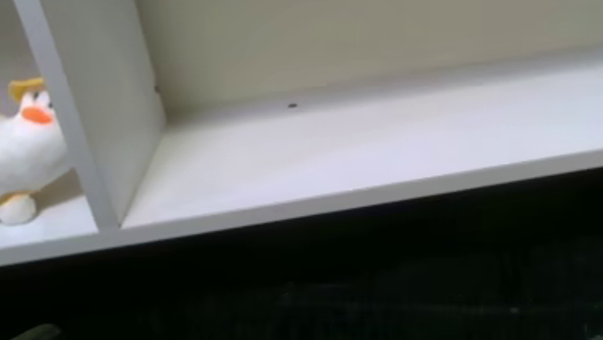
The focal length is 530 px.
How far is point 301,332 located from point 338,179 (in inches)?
3.77

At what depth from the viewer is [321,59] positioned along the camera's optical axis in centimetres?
44.8

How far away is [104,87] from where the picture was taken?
0.320 metres

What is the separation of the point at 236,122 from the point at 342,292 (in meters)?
0.158

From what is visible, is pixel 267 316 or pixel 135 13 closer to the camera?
pixel 267 316

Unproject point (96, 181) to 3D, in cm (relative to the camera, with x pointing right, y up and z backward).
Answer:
(-11.2, -0.6, -29.7)

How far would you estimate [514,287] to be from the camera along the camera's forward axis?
32.2cm

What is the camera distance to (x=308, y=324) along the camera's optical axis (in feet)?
1.071

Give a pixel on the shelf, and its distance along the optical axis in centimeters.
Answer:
(459,137), 34.3 centimeters

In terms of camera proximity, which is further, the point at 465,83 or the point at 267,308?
the point at 465,83

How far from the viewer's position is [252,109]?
0.438 metres

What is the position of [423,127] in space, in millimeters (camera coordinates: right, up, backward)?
(85, 29, -366)

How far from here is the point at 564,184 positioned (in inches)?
15.85

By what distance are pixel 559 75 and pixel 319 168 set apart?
0.222 meters

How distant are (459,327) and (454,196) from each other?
130mm

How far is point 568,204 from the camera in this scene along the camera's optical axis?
1.255ft

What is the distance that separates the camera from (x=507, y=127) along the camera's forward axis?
1.140 ft

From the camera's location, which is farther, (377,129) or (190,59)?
(190,59)
